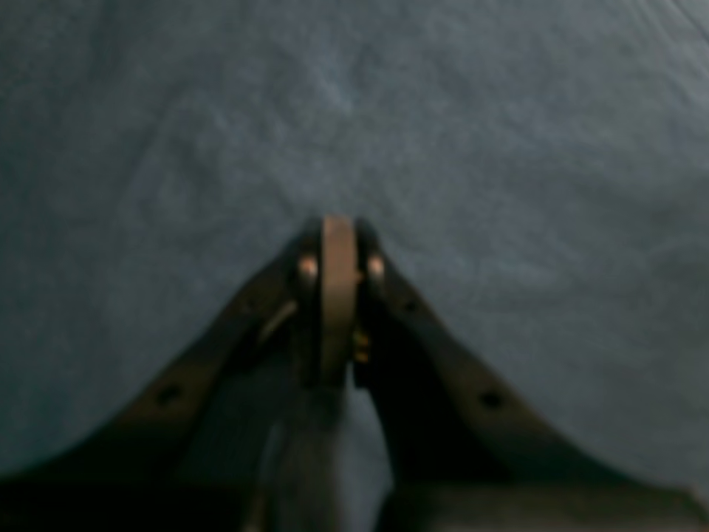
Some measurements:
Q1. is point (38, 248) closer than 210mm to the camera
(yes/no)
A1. yes

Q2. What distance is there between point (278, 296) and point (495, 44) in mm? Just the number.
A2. 182

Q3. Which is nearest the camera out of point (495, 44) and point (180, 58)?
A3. point (180, 58)

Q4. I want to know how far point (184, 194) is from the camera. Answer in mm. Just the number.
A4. 151

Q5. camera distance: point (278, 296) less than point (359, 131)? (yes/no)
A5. yes

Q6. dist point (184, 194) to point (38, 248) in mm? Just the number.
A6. 55

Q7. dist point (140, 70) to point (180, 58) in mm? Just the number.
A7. 17

